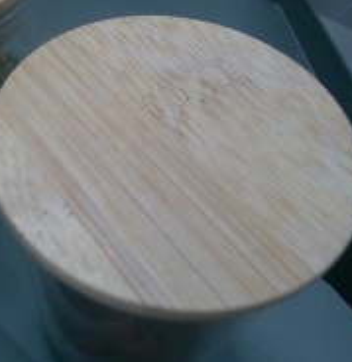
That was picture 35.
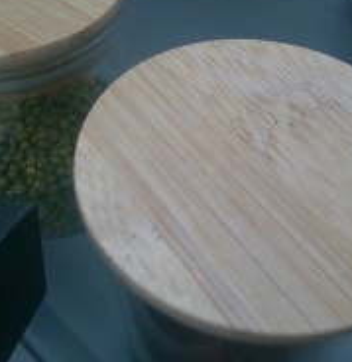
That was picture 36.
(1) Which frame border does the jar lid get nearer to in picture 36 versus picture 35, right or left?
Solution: Right.
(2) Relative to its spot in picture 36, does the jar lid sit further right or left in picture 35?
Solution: Left.
